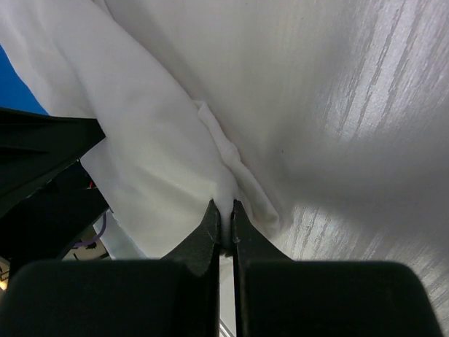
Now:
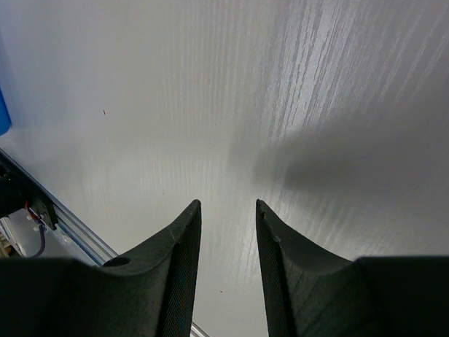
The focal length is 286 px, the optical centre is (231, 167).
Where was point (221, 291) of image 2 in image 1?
hidden
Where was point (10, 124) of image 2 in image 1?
hidden
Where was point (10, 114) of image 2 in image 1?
hidden
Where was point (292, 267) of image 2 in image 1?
on the gripper
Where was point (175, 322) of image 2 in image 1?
on the gripper
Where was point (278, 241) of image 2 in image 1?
on the gripper
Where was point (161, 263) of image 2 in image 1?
on the gripper
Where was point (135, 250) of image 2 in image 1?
on the gripper
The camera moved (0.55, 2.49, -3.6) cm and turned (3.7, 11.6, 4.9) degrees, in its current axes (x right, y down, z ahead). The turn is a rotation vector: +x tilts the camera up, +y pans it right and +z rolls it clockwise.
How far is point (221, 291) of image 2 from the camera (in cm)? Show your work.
Same point in image 1: hidden, so can't triangulate
Depth: about 24.3 cm
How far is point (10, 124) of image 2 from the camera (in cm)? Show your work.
Same point in image 1: hidden, so can't triangulate
Depth: about 40.5 cm
